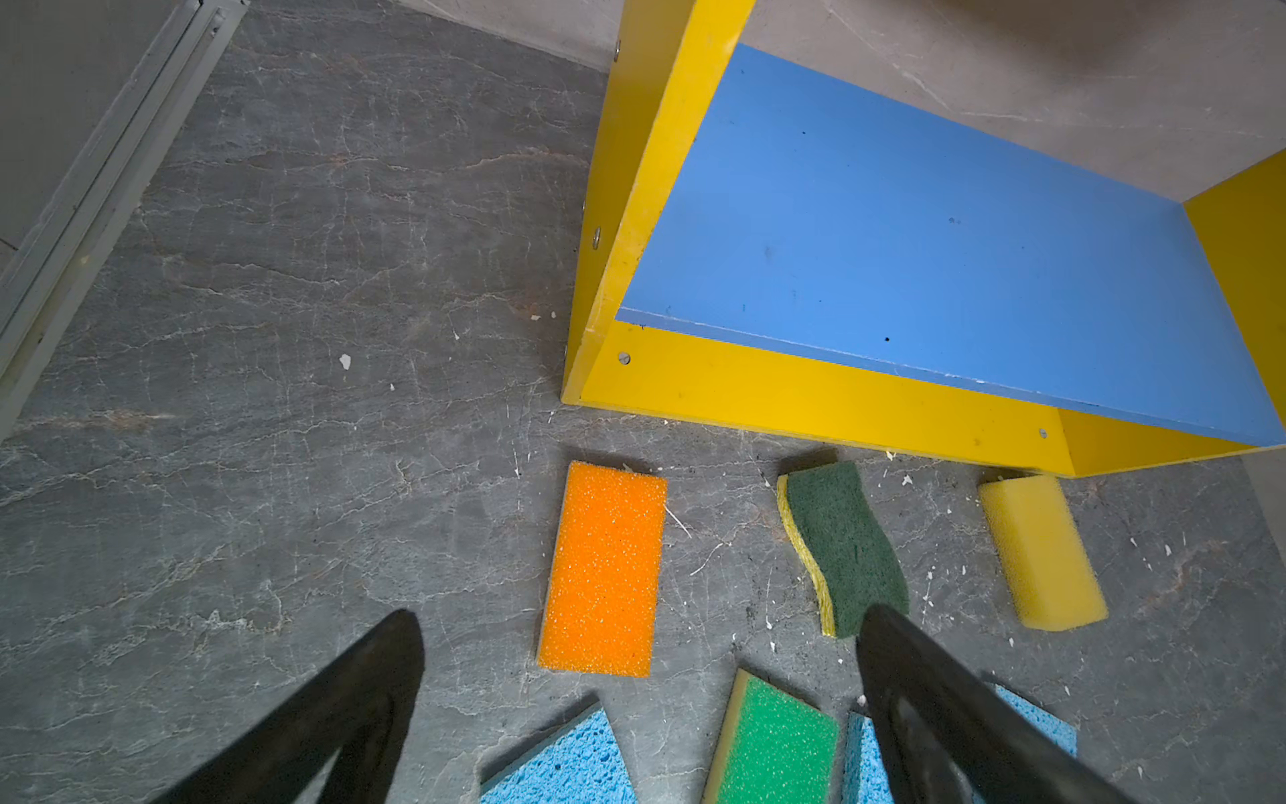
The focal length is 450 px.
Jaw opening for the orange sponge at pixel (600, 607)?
The real width of the orange sponge at pixel (600, 607) is roughly 69 millimeters.
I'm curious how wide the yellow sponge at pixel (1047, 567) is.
The width across the yellow sponge at pixel (1047, 567) works out to 69 millimeters.
